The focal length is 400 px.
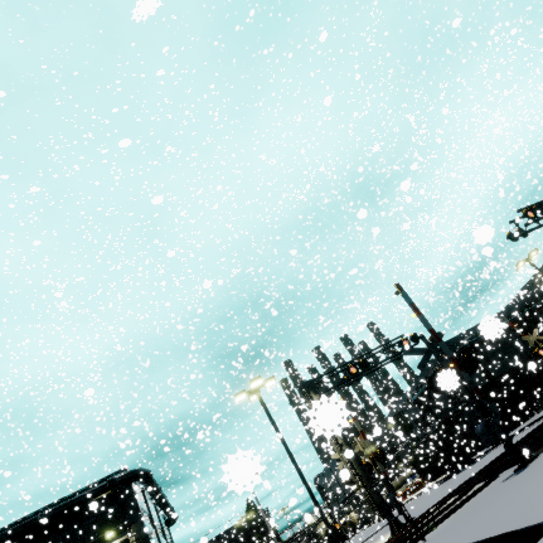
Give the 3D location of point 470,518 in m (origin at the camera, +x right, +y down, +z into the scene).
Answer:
(5.07, 6.29, 9.34)

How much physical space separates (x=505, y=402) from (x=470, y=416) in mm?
8575

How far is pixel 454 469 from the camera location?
1453 inches

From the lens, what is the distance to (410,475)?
235ft

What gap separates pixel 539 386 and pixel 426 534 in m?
37.0

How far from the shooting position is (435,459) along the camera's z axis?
128 feet

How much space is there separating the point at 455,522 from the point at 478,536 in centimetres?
387

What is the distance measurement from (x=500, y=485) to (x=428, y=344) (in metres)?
4.84

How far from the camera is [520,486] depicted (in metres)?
8.71

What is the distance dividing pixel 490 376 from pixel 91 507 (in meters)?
41.2

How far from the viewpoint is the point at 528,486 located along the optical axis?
8135mm

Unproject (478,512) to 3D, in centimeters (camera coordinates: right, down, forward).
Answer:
(532, 619, 943)

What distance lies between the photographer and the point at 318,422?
1.10 meters

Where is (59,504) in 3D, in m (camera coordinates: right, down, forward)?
(-15.91, 18.02, 32.05)

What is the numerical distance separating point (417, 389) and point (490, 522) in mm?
45937

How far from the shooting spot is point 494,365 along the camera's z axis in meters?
40.8

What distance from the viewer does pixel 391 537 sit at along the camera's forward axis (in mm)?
18128

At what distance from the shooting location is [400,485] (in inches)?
2769
